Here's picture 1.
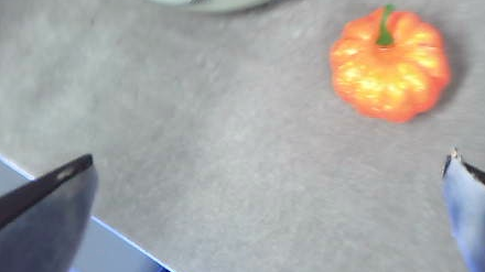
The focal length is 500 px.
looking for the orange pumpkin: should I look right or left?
Right.
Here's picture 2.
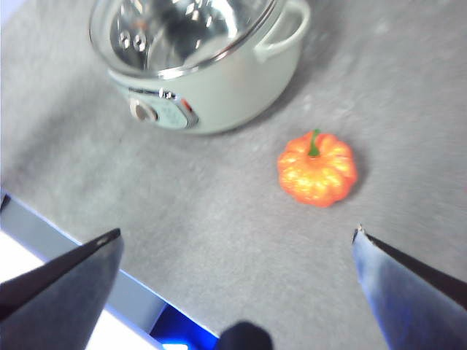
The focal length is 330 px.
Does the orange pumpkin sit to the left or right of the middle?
Right.
